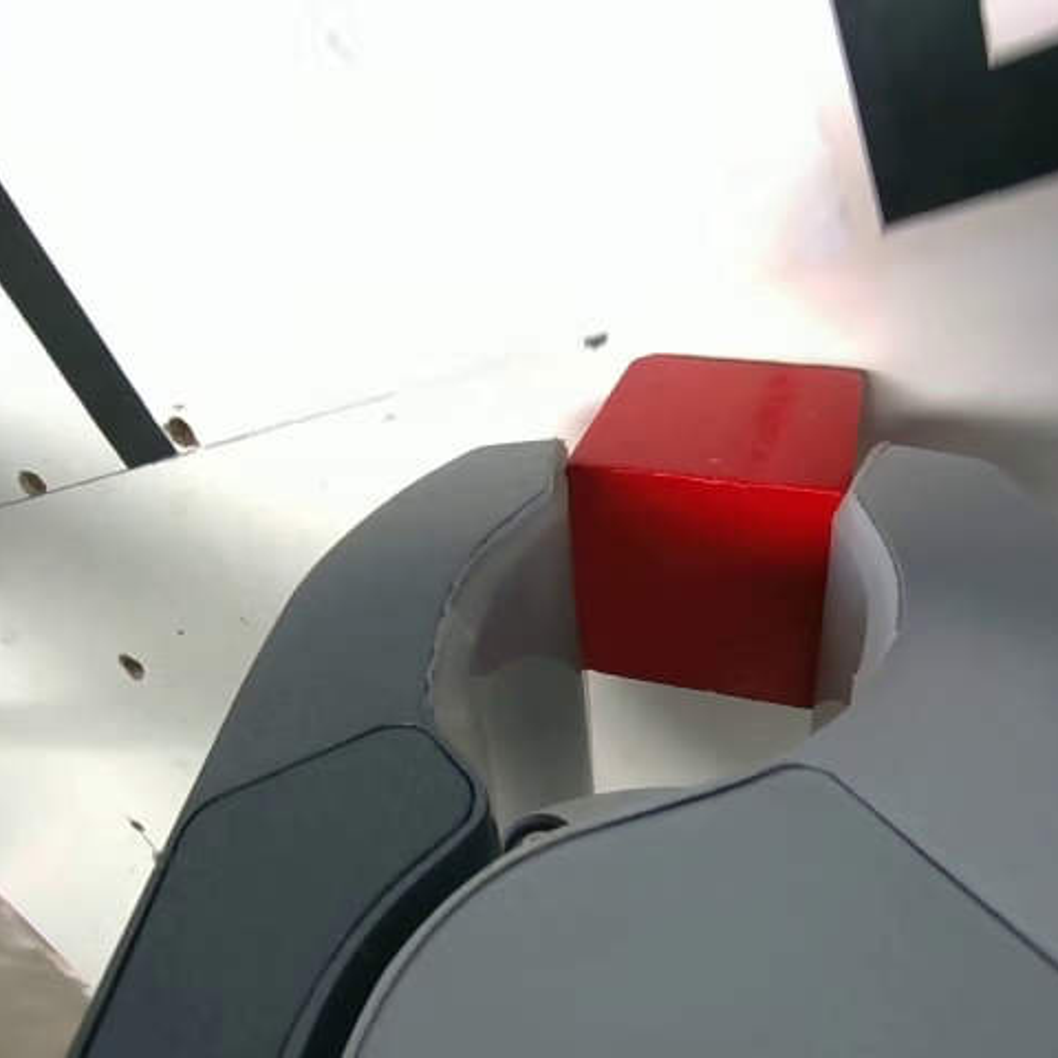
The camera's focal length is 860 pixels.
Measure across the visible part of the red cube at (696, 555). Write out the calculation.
Actual size ~ 5.6 cm
Edges: (675, 686), (730, 360)
Size in the image = sqrt((730 - 675)**2 + (686 - 360)**2) = 331 px
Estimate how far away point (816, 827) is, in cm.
5.9
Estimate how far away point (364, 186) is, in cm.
15.8
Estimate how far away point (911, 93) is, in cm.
12.2
